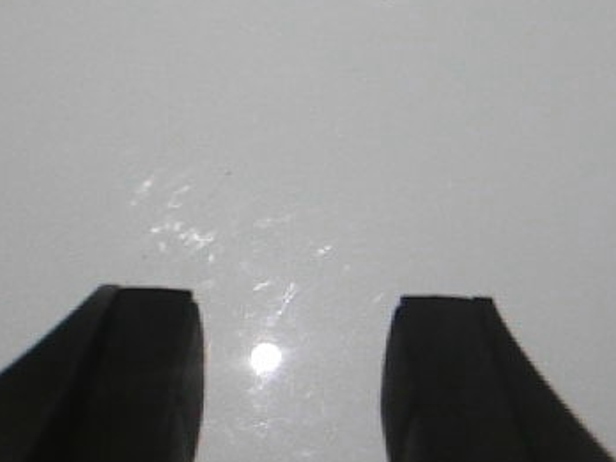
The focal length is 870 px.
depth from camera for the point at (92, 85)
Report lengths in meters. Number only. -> 0.562
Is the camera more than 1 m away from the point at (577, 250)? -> No
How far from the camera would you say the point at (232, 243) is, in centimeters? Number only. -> 47.2
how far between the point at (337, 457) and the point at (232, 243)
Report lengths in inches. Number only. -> 5.2
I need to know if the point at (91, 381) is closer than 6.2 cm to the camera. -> No
